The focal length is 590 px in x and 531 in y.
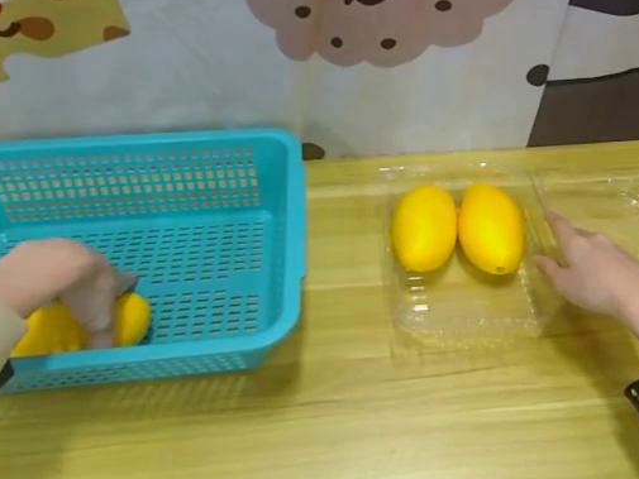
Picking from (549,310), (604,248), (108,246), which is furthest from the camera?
(108,246)

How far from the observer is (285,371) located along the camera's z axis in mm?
536

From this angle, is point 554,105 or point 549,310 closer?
point 549,310

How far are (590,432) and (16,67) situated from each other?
2.040 ft

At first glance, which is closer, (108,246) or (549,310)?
(549,310)

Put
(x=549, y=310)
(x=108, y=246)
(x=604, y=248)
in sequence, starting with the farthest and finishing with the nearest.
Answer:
(x=108, y=246) → (x=549, y=310) → (x=604, y=248)

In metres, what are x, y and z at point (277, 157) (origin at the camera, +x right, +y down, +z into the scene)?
(-0.039, -0.087, 0.575)

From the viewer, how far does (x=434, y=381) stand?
517 mm

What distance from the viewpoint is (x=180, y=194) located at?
639mm

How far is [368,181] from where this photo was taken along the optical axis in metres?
0.681

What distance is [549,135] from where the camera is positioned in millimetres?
694

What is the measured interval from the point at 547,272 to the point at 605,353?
100 millimetres

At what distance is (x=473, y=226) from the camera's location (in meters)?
0.568

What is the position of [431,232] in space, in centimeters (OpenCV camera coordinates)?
(10.7, -0.7, 56.2)

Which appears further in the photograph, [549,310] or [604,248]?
[549,310]

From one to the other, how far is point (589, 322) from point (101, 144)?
49.8 cm

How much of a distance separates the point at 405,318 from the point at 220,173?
0.247m

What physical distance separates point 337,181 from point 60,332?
0.318 meters

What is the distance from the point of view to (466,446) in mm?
478

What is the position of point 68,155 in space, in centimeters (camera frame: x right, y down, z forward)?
(-23.9, -9.2, 60.6)

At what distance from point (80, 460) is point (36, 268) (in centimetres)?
18.2

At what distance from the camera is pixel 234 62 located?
1.939 feet

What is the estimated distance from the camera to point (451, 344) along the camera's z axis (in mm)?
536
